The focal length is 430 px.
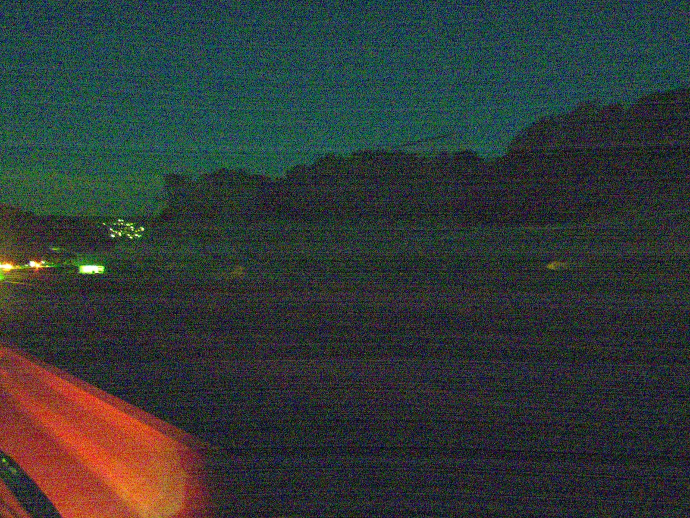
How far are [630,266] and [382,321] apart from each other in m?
55.6

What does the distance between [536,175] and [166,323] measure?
255 feet

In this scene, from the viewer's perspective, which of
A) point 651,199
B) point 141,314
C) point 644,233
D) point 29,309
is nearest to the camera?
point 141,314

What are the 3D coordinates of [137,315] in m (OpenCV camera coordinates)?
(-6.16, 1.63, 12.92)

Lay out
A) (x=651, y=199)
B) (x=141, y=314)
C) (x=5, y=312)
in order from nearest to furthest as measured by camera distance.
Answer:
(x=141, y=314), (x=5, y=312), (x=651, y=199)

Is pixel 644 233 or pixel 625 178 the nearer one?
pixel 644 233

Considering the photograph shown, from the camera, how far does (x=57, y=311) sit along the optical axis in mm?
14303

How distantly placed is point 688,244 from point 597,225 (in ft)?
39.6

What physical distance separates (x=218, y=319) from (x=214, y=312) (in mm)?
2001

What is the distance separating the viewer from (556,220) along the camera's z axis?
3061 inches

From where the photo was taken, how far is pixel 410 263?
75.7m

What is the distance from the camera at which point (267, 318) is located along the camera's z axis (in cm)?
1164

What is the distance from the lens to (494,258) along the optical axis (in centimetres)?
6588

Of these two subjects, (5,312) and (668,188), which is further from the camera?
(668,188)

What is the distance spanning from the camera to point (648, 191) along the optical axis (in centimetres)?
7385

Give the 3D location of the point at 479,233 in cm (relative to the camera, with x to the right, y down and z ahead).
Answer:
(2312, -421, 7347)

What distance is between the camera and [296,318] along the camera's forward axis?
37.9 ft

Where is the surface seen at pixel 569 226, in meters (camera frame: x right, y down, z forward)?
(35.17, -4.85, 66.52)

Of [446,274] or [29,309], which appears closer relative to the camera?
[29,309]

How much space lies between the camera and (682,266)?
165ft

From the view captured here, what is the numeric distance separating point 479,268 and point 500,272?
3485 mm

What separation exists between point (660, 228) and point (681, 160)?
2177 cm

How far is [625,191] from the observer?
73.4m
